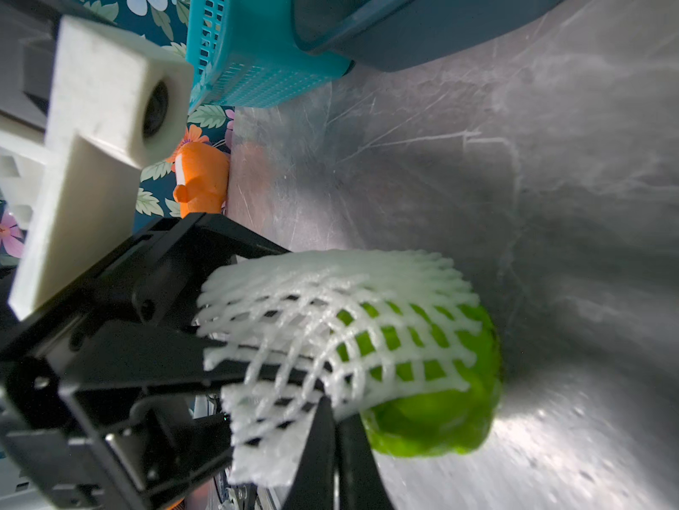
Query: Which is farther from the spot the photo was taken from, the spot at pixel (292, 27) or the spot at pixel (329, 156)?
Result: The spot at pixel (329, 156).
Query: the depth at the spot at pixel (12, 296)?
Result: Approximately 9 centimeters.
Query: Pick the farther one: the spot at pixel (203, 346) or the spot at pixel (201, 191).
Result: The spot at pixel (201, 191).
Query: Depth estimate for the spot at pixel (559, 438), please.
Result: Approximately 11 centimeters.
